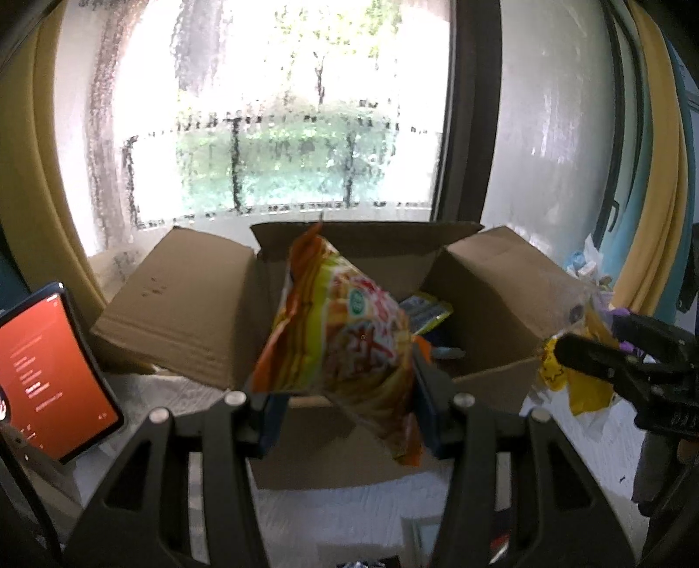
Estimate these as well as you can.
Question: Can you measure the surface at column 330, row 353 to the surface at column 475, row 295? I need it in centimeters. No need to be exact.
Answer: 29cm

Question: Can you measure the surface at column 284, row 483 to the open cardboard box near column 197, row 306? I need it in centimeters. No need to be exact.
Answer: 16cm

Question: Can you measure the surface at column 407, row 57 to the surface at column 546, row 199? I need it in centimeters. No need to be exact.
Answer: 44cm

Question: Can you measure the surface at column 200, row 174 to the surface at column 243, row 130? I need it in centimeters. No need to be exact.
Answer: 8cm

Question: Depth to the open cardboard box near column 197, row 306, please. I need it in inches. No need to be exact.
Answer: 8in

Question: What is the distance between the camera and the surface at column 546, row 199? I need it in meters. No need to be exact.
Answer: 0.47m

